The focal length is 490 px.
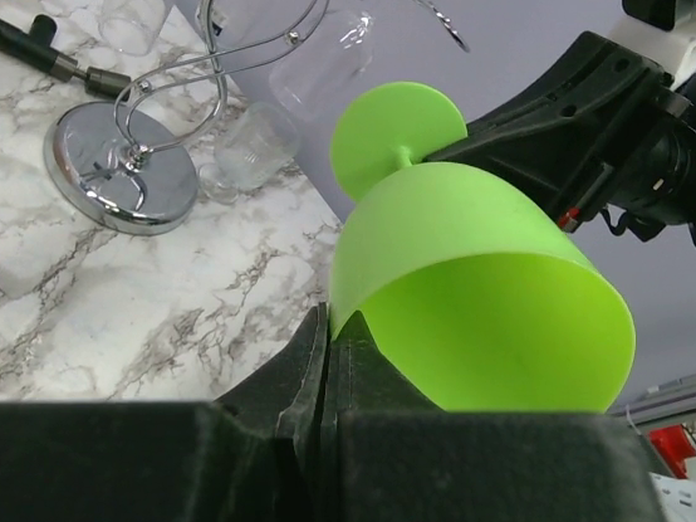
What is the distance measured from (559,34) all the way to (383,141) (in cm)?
40.8

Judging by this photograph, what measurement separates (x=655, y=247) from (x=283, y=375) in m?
0.65

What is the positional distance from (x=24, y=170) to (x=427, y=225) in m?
0.43

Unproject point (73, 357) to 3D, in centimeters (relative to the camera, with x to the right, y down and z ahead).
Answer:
(-21.8, 7.7, 39.2)

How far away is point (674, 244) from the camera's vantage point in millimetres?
593

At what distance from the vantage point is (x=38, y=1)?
526 millimetres

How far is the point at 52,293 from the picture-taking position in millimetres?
402

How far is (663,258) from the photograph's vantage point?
23.78 inches

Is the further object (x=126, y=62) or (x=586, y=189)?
(x=126, y=62)

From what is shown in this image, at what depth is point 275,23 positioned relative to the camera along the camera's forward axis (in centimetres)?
67.3

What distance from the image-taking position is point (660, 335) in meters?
0.65

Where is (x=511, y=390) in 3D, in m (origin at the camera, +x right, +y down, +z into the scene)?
(0.055, 0.043, 0.164)

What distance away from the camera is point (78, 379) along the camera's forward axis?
0.39 m

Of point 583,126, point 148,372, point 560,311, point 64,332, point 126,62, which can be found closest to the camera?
point 560,311

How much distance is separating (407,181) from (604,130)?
0.15 metres

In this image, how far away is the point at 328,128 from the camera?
70.8 centimetres

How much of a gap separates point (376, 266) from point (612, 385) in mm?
81

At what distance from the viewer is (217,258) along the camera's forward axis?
54.1 centimetres

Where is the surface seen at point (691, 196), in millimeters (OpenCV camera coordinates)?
(217, -40, 303)

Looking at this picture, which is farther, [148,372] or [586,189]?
[148,372]

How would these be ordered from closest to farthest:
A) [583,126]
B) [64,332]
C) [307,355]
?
[307,355], [583,126], [64,332]

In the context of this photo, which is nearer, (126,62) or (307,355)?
(307,355)

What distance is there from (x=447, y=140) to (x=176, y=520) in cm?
25.0
